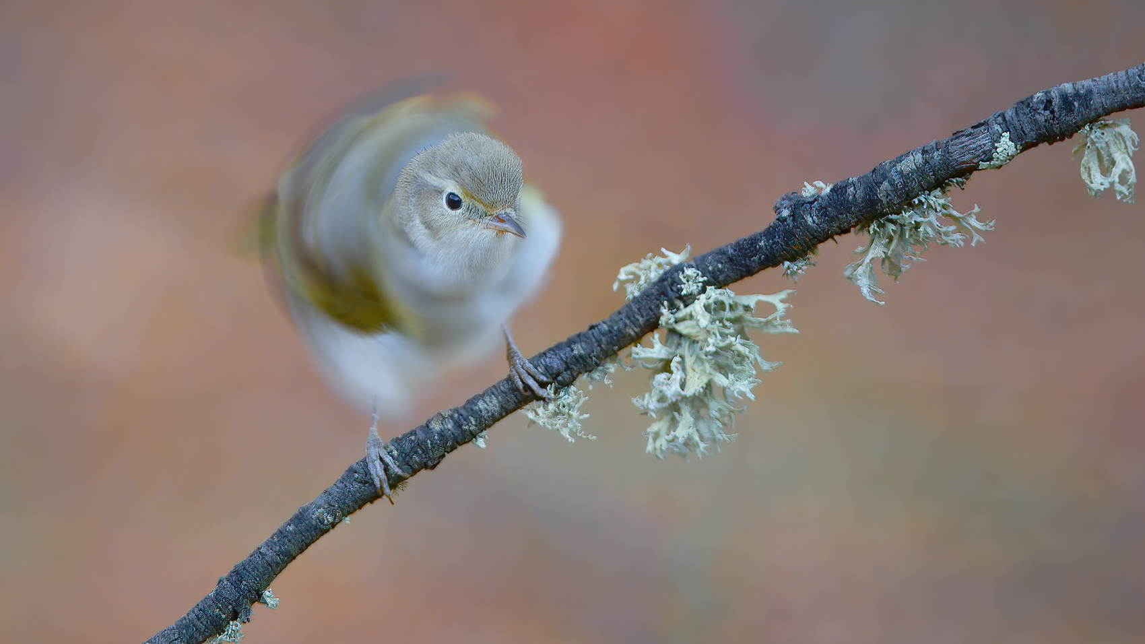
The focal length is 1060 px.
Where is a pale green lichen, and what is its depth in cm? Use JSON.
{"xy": [703, 369], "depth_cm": 10.3}
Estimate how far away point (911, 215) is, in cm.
9.6
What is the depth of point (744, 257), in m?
0.099
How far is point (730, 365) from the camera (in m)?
0.104
